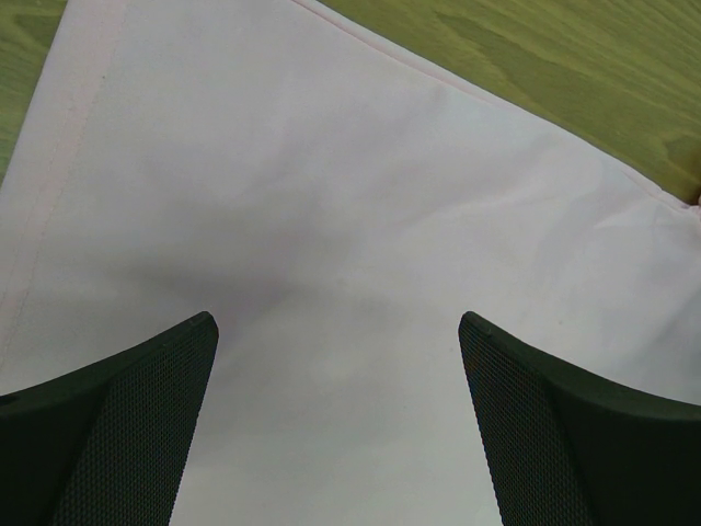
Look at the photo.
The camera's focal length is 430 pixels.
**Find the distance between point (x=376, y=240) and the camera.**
21.6 cm

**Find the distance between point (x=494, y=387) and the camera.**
11.3 cm

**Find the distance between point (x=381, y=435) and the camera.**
22.6 cm

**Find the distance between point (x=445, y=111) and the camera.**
22.4 cm

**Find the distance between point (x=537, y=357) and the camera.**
10.0 cm

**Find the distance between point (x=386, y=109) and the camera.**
21.2 cm

